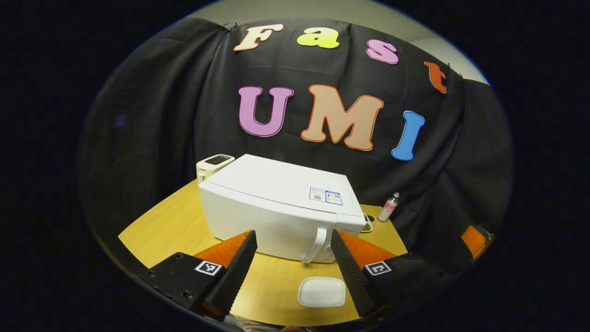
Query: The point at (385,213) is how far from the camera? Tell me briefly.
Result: Looks like 57.4 centimetres.
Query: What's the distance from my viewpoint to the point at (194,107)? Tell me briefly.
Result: Roughly 71.5 centimetres.
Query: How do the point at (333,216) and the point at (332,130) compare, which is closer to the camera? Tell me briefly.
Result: That's the point at (333,216).
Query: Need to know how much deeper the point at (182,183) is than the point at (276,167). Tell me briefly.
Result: The point at (182,183) is farther by 30.3 centimetres.
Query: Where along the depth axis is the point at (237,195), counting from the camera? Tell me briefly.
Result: Maybe 29.7 centimetres.
